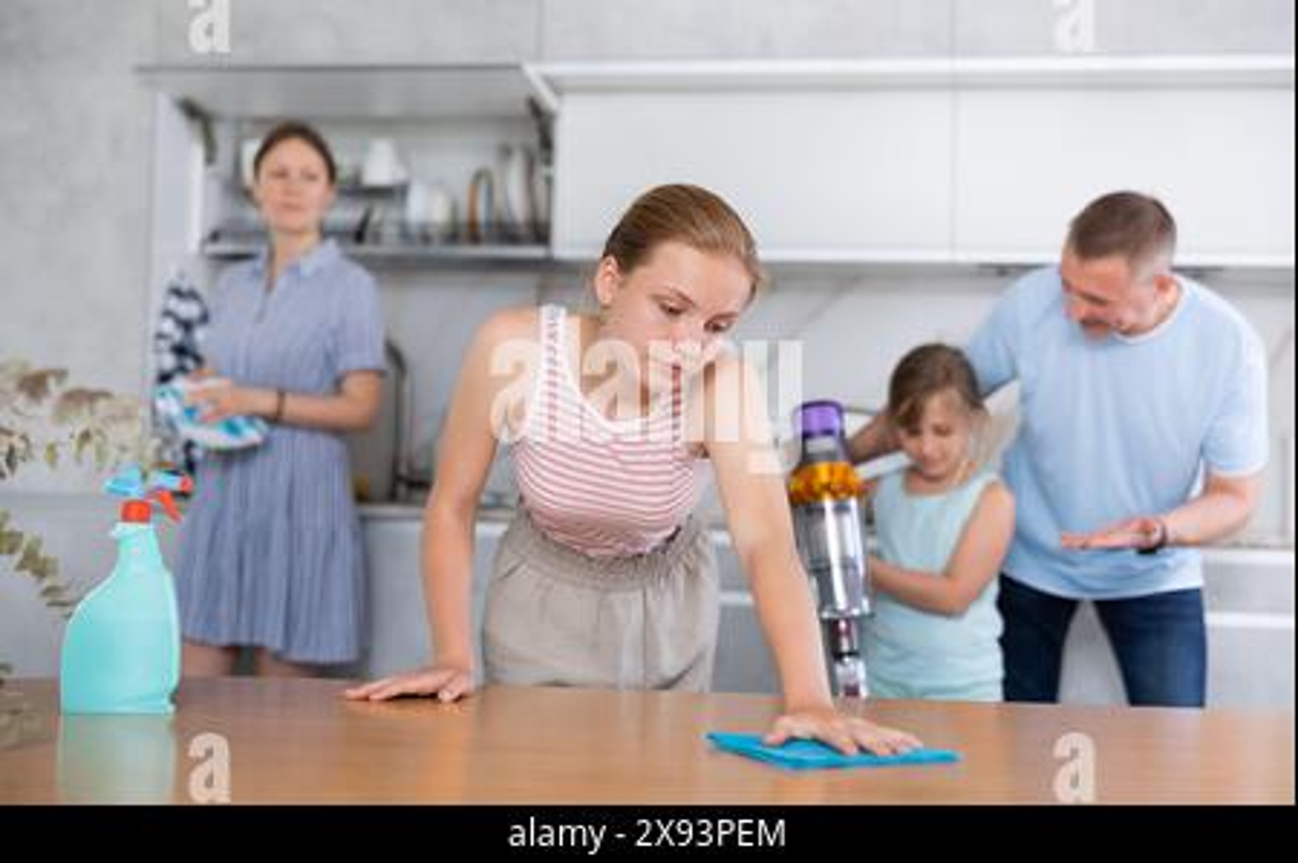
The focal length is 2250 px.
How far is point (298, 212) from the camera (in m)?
4.613
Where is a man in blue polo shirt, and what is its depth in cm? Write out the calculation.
Position in the image: (1120, 448)
Endpoints: (1126, 194), (1132, 702)
Span in the image = √((1132 - 1126)² + (702 - 194)²) = 508 px
True span ≈ 89.9 cm
Depth = focal length × true span / span in the image = 2250 × 89.9 / 508 = 398.2 cm
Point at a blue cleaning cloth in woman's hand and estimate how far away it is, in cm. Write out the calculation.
Position in the image: (820, 754)
Endpoints: (708, 737), (959, 760)
Span in the image = √((959 - 708)² + (760 - 737)²) = 252 px
True span ≈ 24.4 cm
Depth = focal length × true span / span in the image = 2250 × 24.4 / 252 = 217.9 cm
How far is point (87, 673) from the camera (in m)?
2.403
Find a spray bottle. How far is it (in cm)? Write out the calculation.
Position in the image: (128, 613)
Endpoints: (111, 711), (157, 471)
Span in the image = √((157 - 111)² + (711 - 471)²) = 244 px
True span ≈ 26.0 cm
Depth = focal length × true span / span in the image = 2250 × 26.0 / 244 = 239.8 cm
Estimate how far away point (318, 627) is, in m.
4.567
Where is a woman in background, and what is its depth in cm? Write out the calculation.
Position in the image: (304, 463)
Endpoints: (263, 671), (310, 128)
Span in the image = √((310 - 263)² + (671 - 128)²) = 545 px
True span ≈ 111.2 cm
Depth = focal length × true span / span in the image = 2250 × 111.2 / 545 = 459.1 cm
